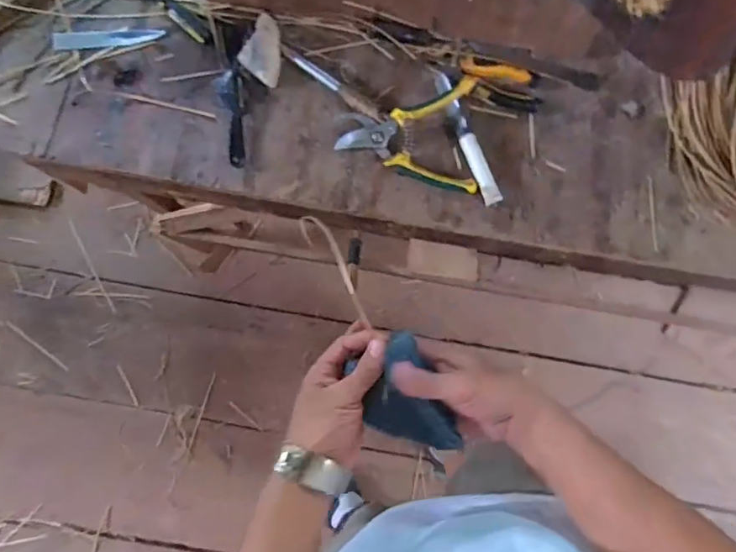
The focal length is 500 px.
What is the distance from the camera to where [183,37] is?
2.212 ft

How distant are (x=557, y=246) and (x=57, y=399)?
1.267 meters

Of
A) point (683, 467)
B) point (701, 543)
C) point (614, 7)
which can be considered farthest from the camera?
point (683, 467)

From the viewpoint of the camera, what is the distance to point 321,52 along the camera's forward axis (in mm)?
665

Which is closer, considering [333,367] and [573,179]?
[333,367]

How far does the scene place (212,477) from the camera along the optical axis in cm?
129.8

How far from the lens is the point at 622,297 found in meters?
1.290

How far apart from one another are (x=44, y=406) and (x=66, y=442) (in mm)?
106

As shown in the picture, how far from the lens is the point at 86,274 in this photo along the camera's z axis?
4.351 feet

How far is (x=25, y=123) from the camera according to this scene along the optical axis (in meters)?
0.656

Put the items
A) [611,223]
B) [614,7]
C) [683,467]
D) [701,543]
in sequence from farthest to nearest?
1. [683,467]
2. [611,223]
3. [614,7]
4. [701,543]

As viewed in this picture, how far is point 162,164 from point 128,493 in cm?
97.5

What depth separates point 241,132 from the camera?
63.8 centimetres

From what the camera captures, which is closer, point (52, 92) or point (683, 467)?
point (52, 92)

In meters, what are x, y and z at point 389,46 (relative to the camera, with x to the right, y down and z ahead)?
(0.030, -0.315, 0.675)

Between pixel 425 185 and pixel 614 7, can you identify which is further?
pixel 425 185

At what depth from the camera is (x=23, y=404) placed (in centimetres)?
128.9

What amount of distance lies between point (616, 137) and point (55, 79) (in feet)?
2.442

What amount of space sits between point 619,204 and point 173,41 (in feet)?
2.065

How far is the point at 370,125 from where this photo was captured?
2.082 ft

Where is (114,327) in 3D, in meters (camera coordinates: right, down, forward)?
(-0.642, 0.129, 1.307)

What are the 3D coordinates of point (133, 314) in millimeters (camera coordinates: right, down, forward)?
(-595, 97, 1303)

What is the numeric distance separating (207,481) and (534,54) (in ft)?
3.954
